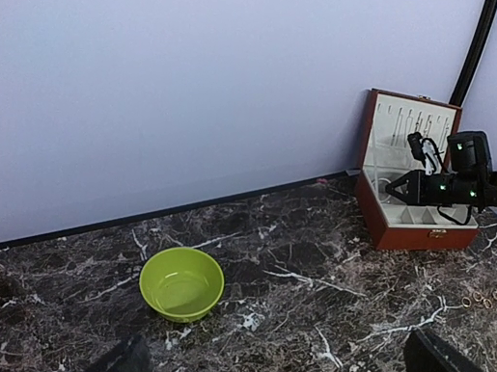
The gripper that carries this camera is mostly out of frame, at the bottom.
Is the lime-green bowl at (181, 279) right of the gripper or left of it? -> The lime-green bowl at (181, 279)? left.
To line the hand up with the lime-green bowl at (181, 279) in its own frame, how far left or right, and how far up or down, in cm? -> You'd move 13.4 centimeters left and 22.9 centimeters down.
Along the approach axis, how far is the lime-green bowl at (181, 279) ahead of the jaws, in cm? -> Around 29.2 centimeters forward.
